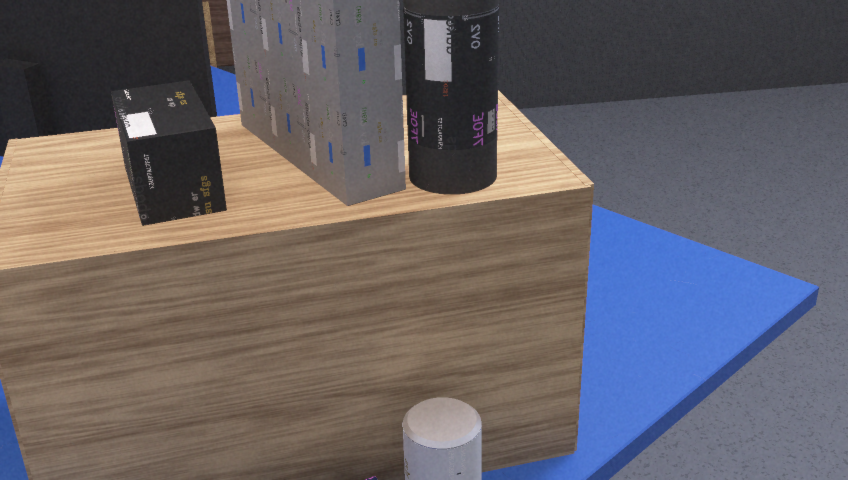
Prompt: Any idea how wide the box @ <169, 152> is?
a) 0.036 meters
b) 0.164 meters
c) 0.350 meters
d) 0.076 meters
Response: d

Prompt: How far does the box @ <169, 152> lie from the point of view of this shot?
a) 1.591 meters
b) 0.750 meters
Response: b

